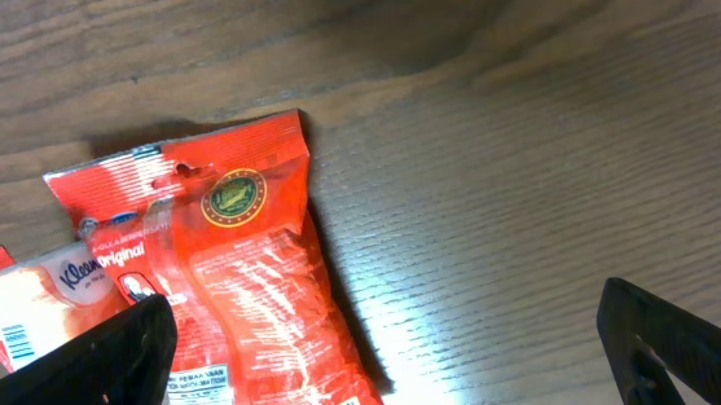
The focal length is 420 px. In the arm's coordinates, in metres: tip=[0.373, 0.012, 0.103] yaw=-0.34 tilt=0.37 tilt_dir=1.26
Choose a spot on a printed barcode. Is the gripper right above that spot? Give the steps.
Printed barcode: at (20, 346)
Spot straight below the gripper: (380, 228)
Error right in the image ≈ -0.138 m
Error up in the image ≈ -0.037 m
Image right, in the arm's axes = (cos(yaw), sin(yaw)) = (cos(-0.34), sin(-0.34)) = (0.943, -0.333)
Image up, in the arm's axes = (-sin(yaw), cos(yaw)) = (0.333, 0.943)
Move = error right * image right + error up * image up = -0.138 * (0.943, -0.333) + (-0.037) * (0.333, 0.943) = (-0.142, 0.011) m
New position = tip + move = (0.373, 0.012) + (-0.142, 0.011) = (0.231, 0.023) m
Distance to move = sqrt((-0.142)^2 + 0.011^2) = 0.142 m
Lined up (within 0.02 m)? 0.142 >= 0.02, so no
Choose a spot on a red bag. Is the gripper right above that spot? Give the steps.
Red bag: at (187, 206)
Spot straight below the gripper: (380, 228)
Error right in the image ≈ -0.083 m
Error up in the image ≈ 0.014 m
Image right, in the arm's axes = (cos(yaw), sin(yaw)) = (cos(-0.34), sin(-0.34)) = (0.943, -0.333)
Image up, in the arm's axes = (-sin(yaw), cos(yaw)) = (0.333, 0.943)
Move = error right * image right + error up * image up = -0.083 * (0.943, -0.333) + 0.014 * (0.333, 0.943) = (-0.074, 0.041) m
New position = tip + move = (0.373, 0.012) + (-0.074, 0.041) = (0.299, 0.053) m
Distance to move = sqrt((-0.074)^2 + 0.041^2) = 0.085 m
Lined up (within 0.02 m)? 0.085 >= 0.02, so no
